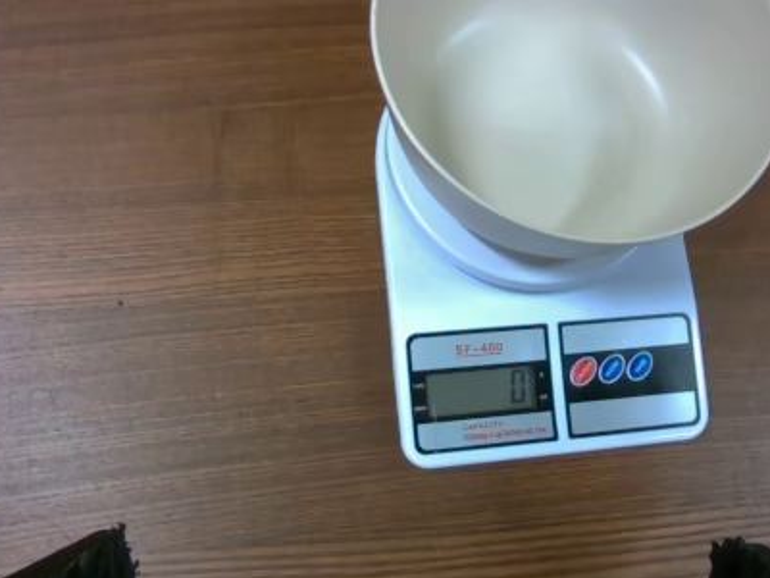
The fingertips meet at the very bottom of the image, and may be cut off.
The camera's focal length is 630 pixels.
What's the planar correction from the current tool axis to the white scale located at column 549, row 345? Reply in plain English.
The gripper should go 5.3 centimeters right and 5.8 centimeters down.
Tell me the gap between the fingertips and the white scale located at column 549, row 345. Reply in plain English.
The gap is 21.3 centimeters.
